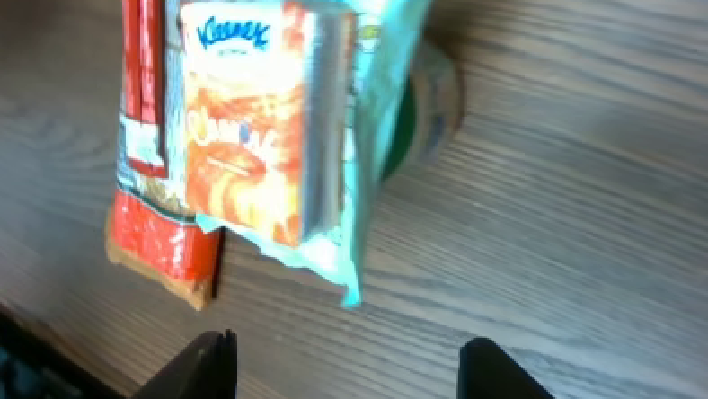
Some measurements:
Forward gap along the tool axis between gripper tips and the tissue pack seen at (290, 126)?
8 cm
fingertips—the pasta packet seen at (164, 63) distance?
27 cm
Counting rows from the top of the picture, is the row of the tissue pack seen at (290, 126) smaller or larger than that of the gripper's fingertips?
smaller
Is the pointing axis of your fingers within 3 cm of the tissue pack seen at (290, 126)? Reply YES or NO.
YES
